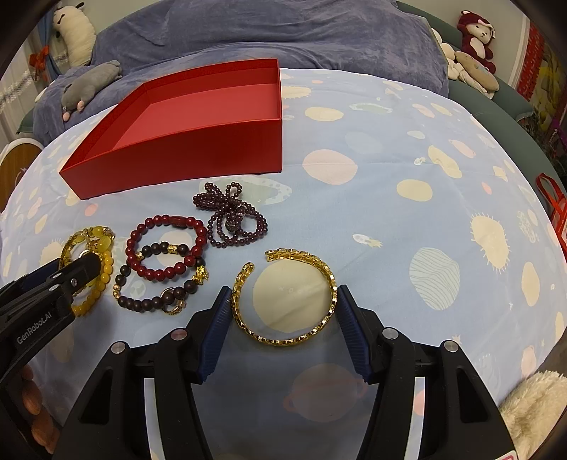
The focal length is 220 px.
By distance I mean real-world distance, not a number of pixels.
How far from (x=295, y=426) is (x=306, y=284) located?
0.272 ft

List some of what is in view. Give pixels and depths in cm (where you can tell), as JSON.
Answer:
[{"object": "gold chain cuff", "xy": [287, 293]}, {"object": "thin gold bangle", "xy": [333, 290]}, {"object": "empty red box", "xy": [198, 105], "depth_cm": 26.1}, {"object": "fluffy white cloth", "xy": [532, 410]}, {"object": "purple bead string", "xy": [230, 216]}, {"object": "red bag", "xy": [556, 210]}]

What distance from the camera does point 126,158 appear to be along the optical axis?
0.462 ft

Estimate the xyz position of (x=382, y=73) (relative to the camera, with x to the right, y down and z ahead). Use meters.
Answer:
(0.413, -0.696, 0.663)

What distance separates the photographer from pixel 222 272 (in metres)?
0.131

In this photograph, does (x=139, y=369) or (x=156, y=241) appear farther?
(x=156, y=241)

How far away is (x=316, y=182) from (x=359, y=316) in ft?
0.379

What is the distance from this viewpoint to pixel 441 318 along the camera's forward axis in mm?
109

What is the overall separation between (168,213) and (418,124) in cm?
33.1

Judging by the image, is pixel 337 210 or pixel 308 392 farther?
pixel 337 210

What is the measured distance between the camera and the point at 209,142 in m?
0.143

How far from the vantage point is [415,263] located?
13.1 cm

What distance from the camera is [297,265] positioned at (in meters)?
0.133

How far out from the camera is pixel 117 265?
5.21 inches

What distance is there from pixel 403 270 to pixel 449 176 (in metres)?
0.145

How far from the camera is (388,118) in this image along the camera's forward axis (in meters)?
0.242

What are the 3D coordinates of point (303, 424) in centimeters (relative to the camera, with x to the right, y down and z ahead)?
(1.0, 9.6, 8.3)

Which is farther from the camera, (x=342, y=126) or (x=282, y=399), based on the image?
(x=342, y=126)
